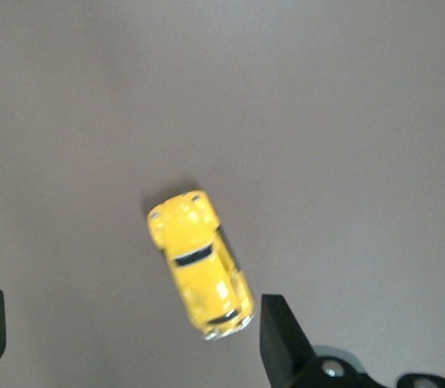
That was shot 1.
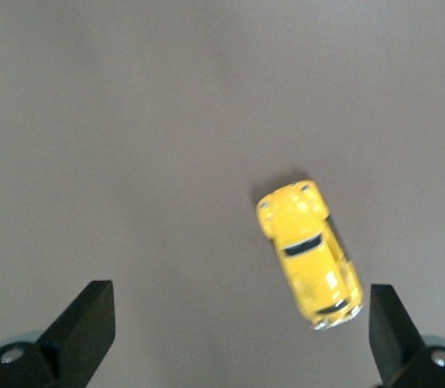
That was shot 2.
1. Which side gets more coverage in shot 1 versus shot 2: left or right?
right
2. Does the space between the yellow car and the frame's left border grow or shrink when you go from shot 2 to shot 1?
shrink
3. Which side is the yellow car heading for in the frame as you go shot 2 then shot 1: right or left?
left
